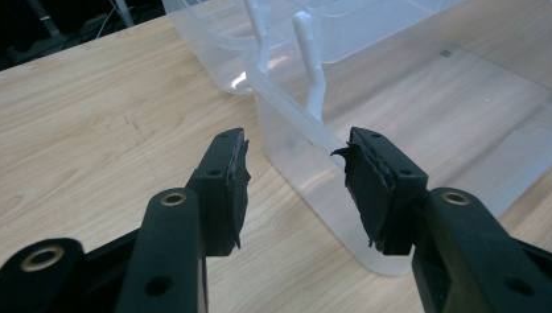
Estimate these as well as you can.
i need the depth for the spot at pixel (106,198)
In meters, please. 0.262m, roughly.
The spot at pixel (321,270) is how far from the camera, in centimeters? It's roughly 21.4cm from the lens.
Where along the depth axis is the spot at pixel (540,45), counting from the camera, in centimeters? 36.8cm from the camera.
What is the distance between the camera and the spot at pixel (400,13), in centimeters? The spot at pixel (400,13) sits about 17.7cm away.
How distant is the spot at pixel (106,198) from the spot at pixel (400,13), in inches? About 11.0in apart.
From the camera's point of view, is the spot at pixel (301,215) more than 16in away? no
